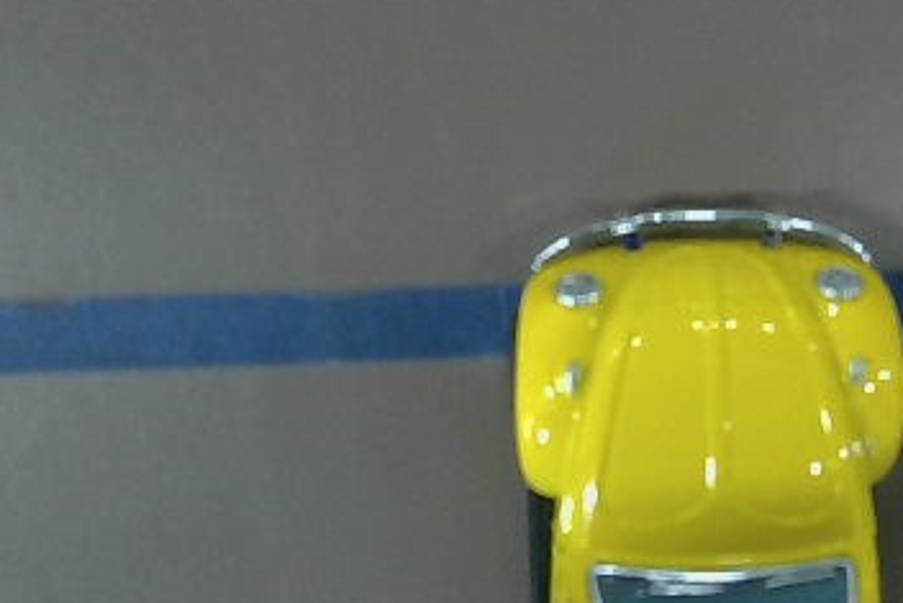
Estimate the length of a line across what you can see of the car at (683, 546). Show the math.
Real size ≈ 3.8 cm
Edges: (550, 546), (876, 546)
Size in pixels = 876 − 550 = 326 px
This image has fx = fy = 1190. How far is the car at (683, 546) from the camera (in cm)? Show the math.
Distance from the camera = focal length × real size / size in pixels = 1190 × 3.8 / 326 = 13.9 cm
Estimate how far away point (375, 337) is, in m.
0.17
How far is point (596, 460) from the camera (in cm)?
13.9
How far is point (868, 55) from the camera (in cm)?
16.1
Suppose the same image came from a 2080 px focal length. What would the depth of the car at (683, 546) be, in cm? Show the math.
Distance from the camera = focal length × real size / size in pixels = 2080 × 3.8 / 326 = 24.2 cm
